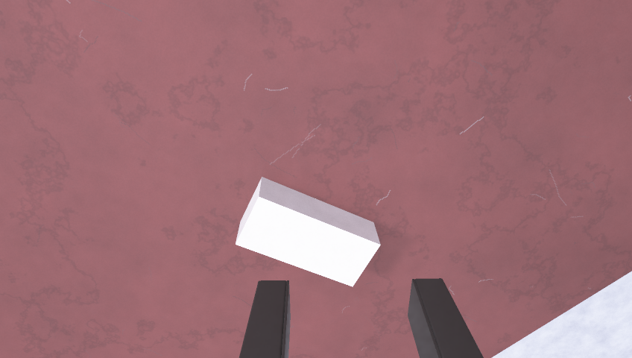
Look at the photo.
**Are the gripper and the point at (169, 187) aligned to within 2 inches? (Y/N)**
N.

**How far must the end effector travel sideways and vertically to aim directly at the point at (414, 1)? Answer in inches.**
1.7 inches right, 3.3 inches up.

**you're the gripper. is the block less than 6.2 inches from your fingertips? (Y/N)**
Y.

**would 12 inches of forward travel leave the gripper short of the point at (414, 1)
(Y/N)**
N.

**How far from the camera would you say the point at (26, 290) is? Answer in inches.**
Around 11.5 inches.

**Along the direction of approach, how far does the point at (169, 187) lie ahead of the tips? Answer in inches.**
Around 5.0 inches.

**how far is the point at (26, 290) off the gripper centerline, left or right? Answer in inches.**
8.3 inches left.

